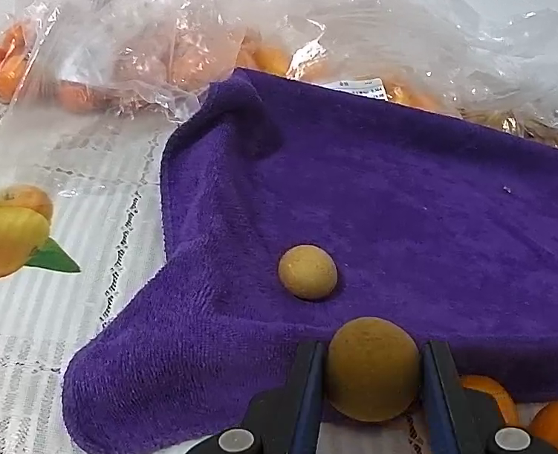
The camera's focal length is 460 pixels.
**Does the brown fruit @ 372,368 appear closer to the camera than the purple towel @ 417,212 in this picture? Write 1 for yes and 0 for no.**
1

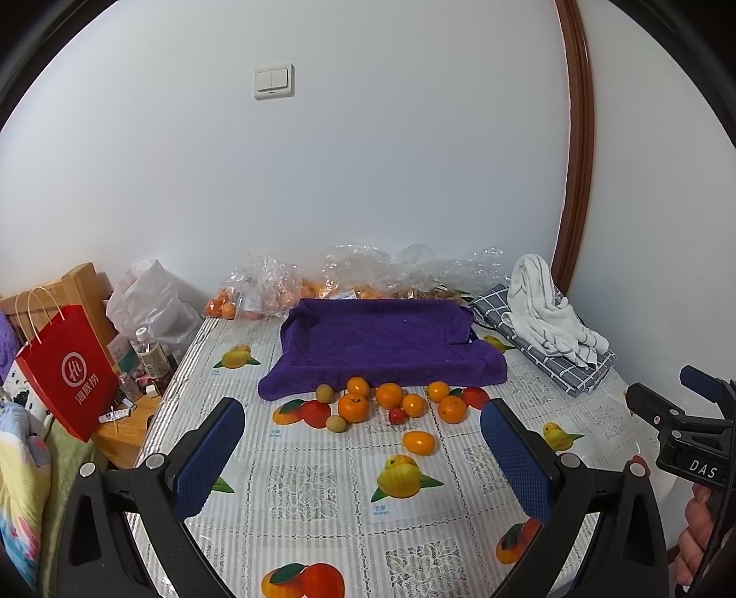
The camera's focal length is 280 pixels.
**Does the white striped cloth @ 547,313 appear closer to the camera than the fruit-print tablecloth @ 303,487 in this picture? Write 1 for yes and 0 for no.**
0

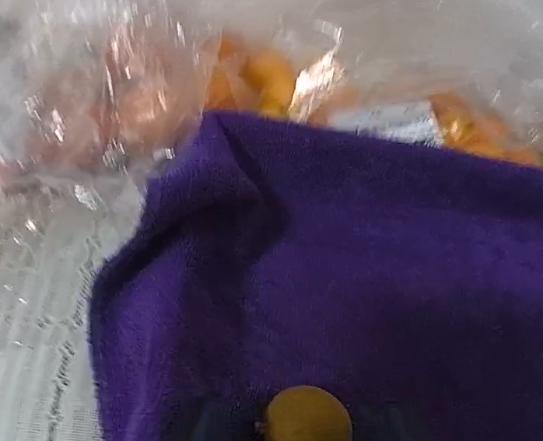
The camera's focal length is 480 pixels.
**Does the purple towel @ 466,295 appear closer to the camera than the spot at 287,94 in this picture? Write 1 for yes and 0 for no.**
1

